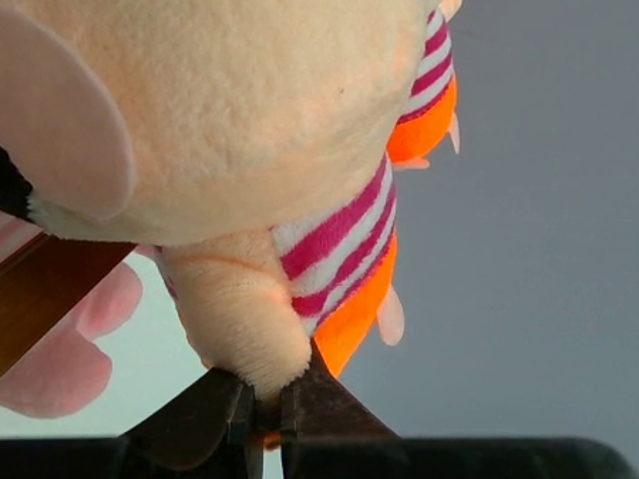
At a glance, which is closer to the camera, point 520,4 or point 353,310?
point 353,310

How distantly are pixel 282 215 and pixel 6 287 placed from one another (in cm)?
8.2

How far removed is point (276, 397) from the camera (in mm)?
103

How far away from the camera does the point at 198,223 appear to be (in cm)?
9.3

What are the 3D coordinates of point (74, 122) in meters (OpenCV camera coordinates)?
(-0.036, -0.017, 0.081)

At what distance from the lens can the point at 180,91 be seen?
0.08 metres

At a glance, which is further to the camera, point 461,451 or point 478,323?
point 478,323

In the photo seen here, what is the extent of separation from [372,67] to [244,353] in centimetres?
5.5

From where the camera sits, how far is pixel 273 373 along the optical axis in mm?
103

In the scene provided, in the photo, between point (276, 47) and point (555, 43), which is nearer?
point (276, 47)

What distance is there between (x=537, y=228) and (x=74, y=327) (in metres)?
0.37

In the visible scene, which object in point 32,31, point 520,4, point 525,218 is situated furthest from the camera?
point 525,218

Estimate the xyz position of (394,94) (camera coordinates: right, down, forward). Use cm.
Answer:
(1.2, -2.4, 9.4)

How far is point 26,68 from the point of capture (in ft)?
0.25

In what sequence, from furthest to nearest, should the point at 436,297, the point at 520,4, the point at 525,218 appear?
the point at 436,297 → the point at 525,218 → the point at 520,4

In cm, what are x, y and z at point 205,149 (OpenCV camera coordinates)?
(-1.7, -1.3, 8.2)

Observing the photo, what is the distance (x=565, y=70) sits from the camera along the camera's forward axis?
354 millimetres

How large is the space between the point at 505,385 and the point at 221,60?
0.69m

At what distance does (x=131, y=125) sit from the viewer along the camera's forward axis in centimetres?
8.0

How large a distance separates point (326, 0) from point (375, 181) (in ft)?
0.15

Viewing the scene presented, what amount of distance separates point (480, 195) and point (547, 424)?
1.442 ft

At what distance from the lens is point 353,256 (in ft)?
0.40

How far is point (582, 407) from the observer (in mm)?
681
